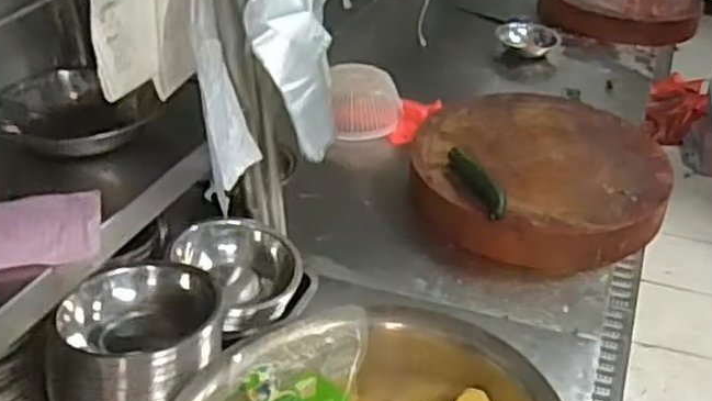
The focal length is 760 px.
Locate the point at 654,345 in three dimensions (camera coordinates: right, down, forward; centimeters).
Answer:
(89.8, 43.8, 212.9)

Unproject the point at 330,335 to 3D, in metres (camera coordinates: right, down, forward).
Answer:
(-0.022, 0.153, 0.869)

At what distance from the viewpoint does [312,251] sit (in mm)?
1239

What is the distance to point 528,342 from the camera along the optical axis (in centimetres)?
108.2

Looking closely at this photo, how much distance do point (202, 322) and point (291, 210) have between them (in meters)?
0.484

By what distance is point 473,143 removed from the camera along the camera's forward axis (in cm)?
141.5

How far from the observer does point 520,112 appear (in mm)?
1534

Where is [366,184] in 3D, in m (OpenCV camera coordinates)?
(0.031, -0.029, 1.467)

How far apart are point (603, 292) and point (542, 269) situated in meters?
0.109

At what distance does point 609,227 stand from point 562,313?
0.175 metres

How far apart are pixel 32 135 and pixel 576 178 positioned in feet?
2.770

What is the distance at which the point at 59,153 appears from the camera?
951mm

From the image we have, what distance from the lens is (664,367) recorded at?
204.6cm

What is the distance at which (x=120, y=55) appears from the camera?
2.659 feet

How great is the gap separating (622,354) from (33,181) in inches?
63.25

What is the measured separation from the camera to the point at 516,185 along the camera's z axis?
4.302ft

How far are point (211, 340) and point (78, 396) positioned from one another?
0.463 ft

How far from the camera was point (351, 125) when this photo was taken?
1.586 metres
